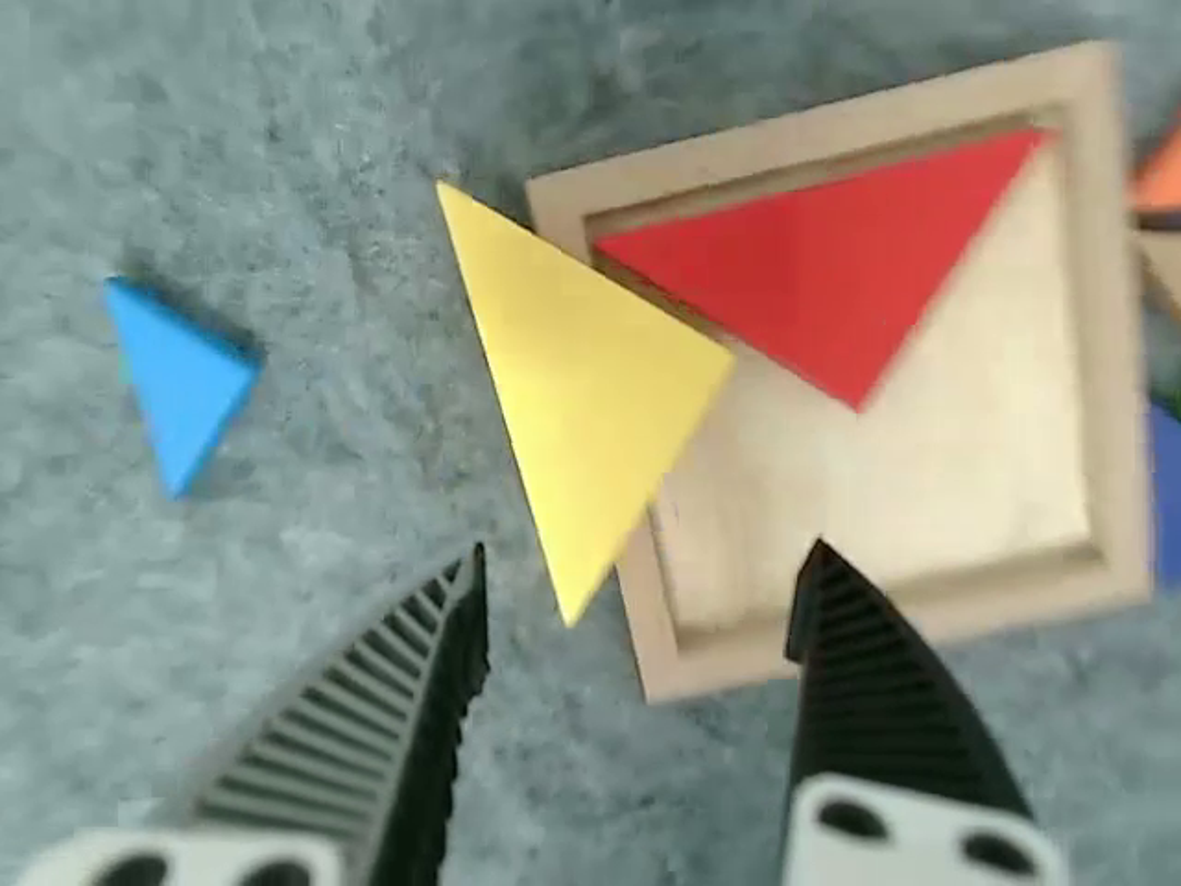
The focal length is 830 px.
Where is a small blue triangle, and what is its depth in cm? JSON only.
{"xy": [174, 379], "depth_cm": 18.0}
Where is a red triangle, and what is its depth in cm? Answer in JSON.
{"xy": [833, 268], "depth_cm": 17.5}
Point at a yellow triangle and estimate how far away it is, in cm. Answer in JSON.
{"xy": [582, 379], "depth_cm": 16.0}
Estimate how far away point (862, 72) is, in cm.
16.8
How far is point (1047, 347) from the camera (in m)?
0.18
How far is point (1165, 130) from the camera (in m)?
0.17
